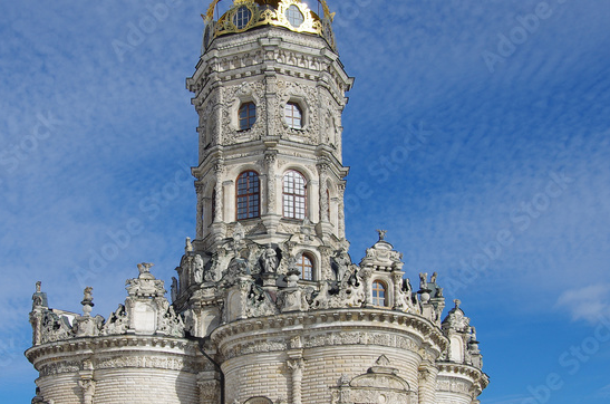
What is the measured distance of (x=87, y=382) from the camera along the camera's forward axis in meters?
38.8

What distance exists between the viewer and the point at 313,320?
1394 inches

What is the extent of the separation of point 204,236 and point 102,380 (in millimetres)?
9186

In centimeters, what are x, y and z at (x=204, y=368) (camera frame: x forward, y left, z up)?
(3969, 406, -675)

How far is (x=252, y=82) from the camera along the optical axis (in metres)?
45.8

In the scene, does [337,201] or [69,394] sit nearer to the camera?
[69,394]

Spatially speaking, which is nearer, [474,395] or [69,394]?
[69,394]

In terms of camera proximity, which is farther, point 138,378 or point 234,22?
point 234,22

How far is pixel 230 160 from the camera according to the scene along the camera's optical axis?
1775 inches

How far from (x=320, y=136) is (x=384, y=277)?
10.1 meters

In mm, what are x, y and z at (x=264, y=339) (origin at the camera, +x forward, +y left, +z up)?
(36186, 1479, -5059)

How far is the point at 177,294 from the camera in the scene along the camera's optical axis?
4460 centimetres

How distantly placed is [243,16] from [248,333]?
56.8ft

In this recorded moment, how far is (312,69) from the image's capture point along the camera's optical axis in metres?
46.2

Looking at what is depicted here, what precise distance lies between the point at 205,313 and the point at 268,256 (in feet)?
11.6

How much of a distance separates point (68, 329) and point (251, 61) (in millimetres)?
14976

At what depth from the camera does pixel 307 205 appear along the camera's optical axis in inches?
1762

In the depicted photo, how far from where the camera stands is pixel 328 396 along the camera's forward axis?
34.7 m

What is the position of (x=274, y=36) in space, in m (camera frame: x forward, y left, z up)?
(45.79, 1.41, 7.66)

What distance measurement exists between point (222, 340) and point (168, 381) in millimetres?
3170

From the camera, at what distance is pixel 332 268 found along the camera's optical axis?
4169cm
